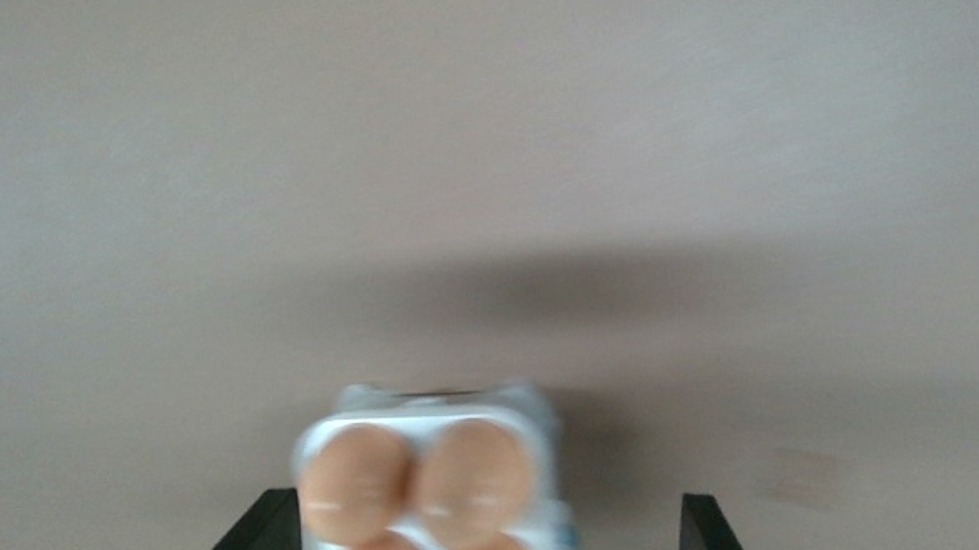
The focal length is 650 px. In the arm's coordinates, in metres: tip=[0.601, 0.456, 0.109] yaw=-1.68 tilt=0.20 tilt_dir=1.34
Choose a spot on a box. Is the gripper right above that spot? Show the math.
Box: at (552, 445)
Where the gripper would land: (562, 388)
Error right in the picture ≈ -0.004 m
Error up in the picture ≈ -0.024 m
Picture right, in the arm's axes = (cos(yaw), sin(yaw)) = (cos(-1.68), sin(-1.68)) = (-0.109, -0.994)
Picture up, in the arm's axes = (-sin(yaw), cos(yaw)) = (0.994, -0.109)
Move = error right × picture right + error up × picture up = -0.004 × (-0.109, -0.994) + (-0.024) × (0.994, -0.109) = (-0.023, 0.007) m
New position = tip + move = (0.601, 0.456) + (-0.023, 0.007) = (0.578, 0.463) m
Length of the move = √((-0.023)² + 0.007²) = 0.024 m
Lined up (within 0.02 m)? 0.024 ≥ 0.02, so no
